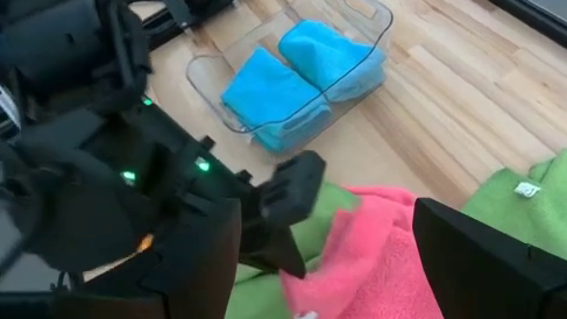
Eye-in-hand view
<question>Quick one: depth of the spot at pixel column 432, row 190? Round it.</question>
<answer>Approximately 45 centimeters.</answer>
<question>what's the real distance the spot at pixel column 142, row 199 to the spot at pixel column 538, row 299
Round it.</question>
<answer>Around 19 centimeters.</answer>
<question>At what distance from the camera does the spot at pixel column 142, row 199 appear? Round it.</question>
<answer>21 centimeters from the camera.</answer>
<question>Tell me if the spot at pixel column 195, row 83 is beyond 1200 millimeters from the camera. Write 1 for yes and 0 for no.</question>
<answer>0</answer>
